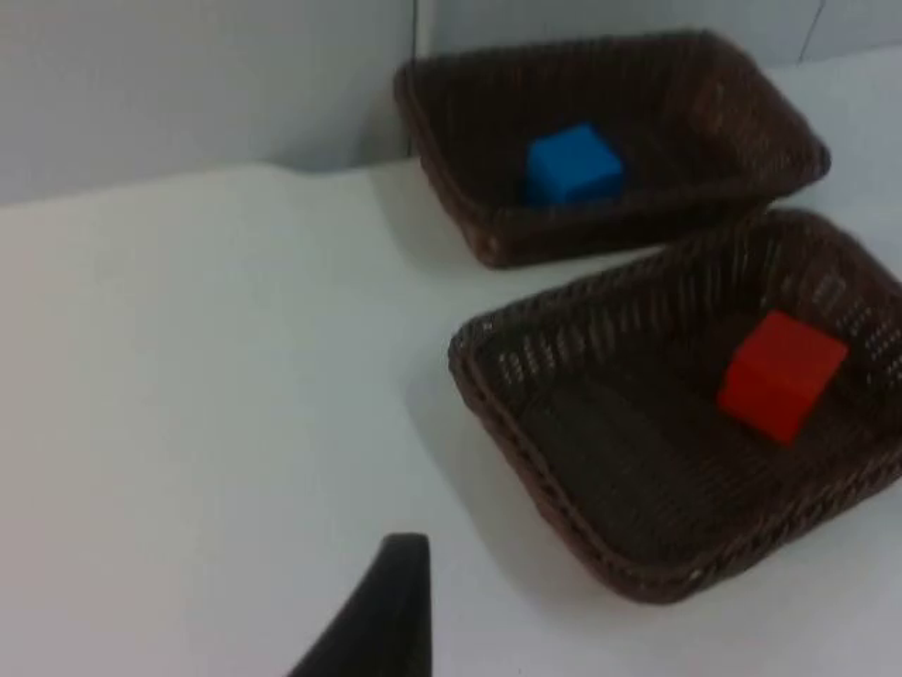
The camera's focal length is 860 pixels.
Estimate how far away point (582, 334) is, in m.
0.538
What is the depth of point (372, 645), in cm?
8.4
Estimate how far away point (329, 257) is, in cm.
61.7
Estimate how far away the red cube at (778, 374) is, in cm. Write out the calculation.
Actual size ≈ 6.8 cm
Edge pixels: (750, 425), (807, 324)
Apparent size = √((807 - 750)² + (425 - 324)²) = 116 px
Depth = focal length × actual size / apparent size = 860 × 6.8 / 116 = 50.4 cm
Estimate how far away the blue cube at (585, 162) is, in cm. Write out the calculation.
Actual size ≈ 6.3 cm
Edge pixels: (527, 172), (618, 157)
Apparent size = √((618 - 527)² + (172 - 157)²) = 92 px
Depth = focal length × actual size / apparent size = 860 × 6.3 / 92 = 58.9 cm
